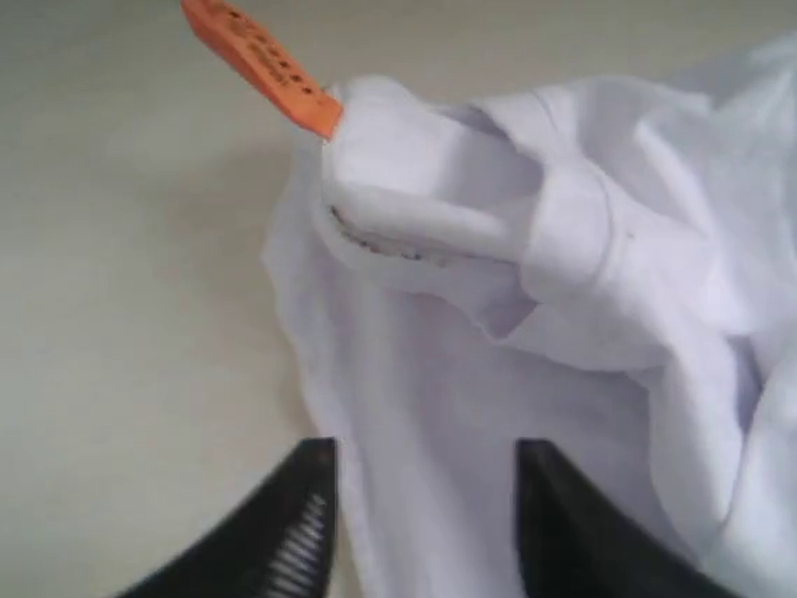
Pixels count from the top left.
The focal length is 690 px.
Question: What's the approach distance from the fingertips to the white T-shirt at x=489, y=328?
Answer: 4.4 inches

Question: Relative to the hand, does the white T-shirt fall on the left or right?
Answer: Right

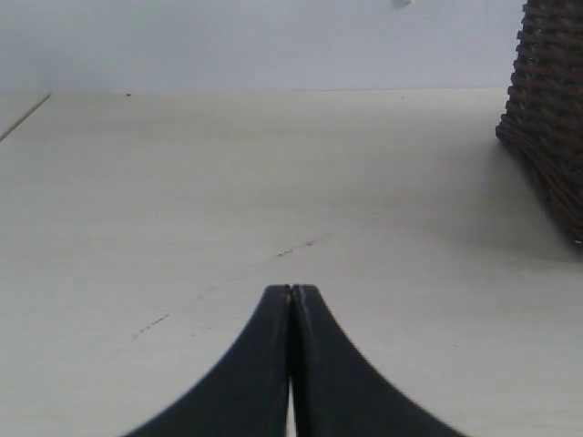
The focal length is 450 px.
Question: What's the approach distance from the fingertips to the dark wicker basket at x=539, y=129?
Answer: 13.9 inches

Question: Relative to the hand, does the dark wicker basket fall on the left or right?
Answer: Right

